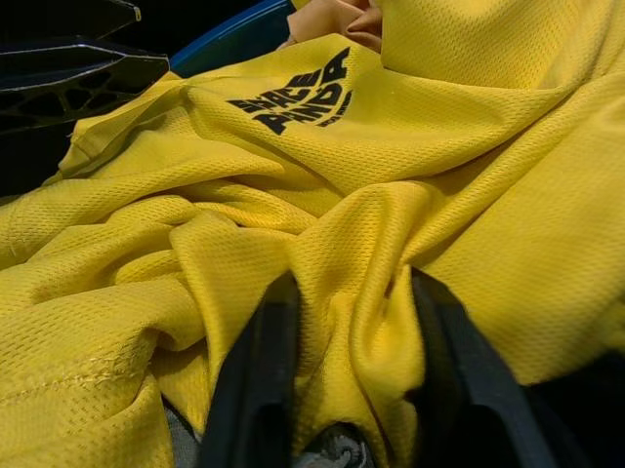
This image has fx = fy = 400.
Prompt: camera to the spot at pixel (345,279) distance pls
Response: Roughly 0.106 m.

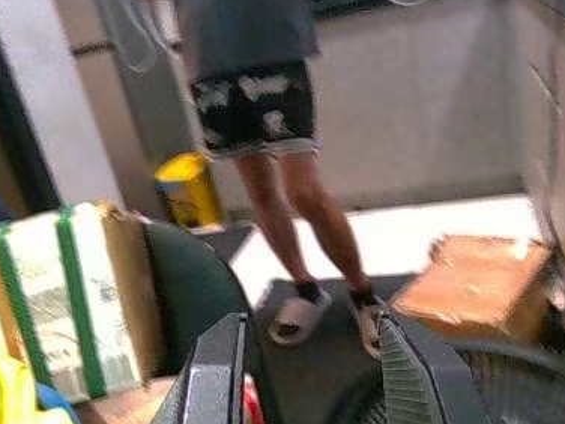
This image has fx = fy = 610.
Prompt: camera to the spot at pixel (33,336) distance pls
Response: Roughly 0.494 m.

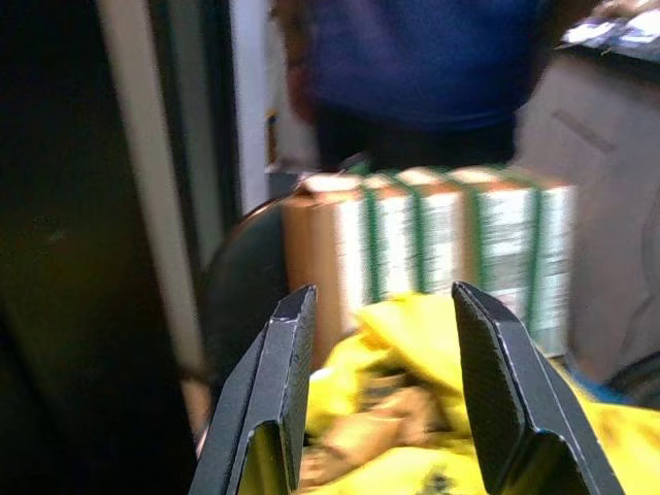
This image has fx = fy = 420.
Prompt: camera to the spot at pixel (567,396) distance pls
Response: Roughly 0.071 m.

